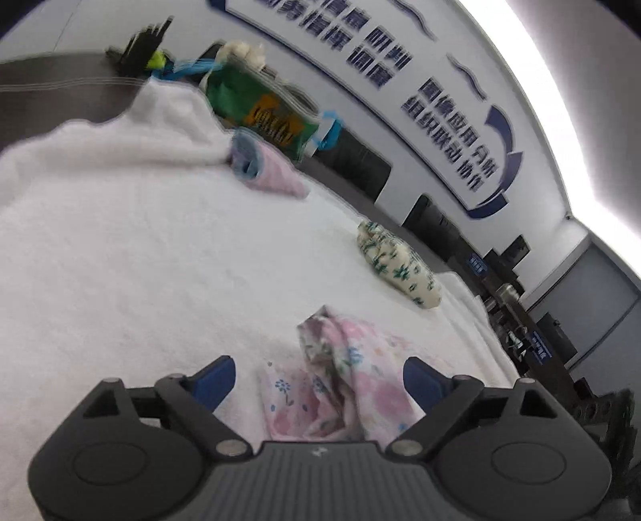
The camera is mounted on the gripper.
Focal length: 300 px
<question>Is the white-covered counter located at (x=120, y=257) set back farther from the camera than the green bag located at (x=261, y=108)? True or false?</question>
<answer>False</answer>
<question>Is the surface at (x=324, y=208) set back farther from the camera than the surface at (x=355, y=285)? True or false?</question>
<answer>True</answer>
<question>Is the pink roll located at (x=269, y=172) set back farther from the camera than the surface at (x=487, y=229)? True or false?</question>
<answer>False</answer>
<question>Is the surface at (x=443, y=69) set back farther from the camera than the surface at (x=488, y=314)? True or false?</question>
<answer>True</answer>
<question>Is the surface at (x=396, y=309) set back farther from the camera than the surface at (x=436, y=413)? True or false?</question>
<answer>True</answer>
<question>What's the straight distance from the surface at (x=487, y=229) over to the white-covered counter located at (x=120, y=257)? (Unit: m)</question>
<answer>Approx. 3.907 m</answer>
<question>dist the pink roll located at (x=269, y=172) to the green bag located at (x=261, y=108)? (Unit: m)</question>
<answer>Approx. 0.285 m</answer>
